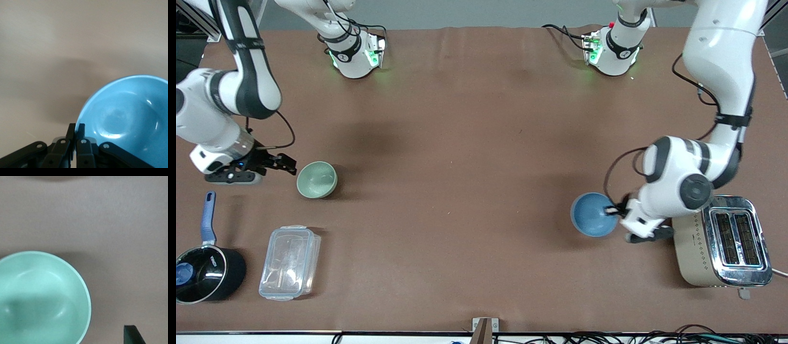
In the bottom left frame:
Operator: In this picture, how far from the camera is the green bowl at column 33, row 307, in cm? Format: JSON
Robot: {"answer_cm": 29.9}
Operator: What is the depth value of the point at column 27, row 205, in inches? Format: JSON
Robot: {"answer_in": 11.5}
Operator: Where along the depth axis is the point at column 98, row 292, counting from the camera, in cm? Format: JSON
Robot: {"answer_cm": 30.9}
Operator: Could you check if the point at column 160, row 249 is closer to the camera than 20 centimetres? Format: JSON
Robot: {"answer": false}
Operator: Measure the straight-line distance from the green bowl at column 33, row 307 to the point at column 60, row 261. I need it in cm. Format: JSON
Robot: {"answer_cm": 7.4}
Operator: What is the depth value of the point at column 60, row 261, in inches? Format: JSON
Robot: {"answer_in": 10.9}
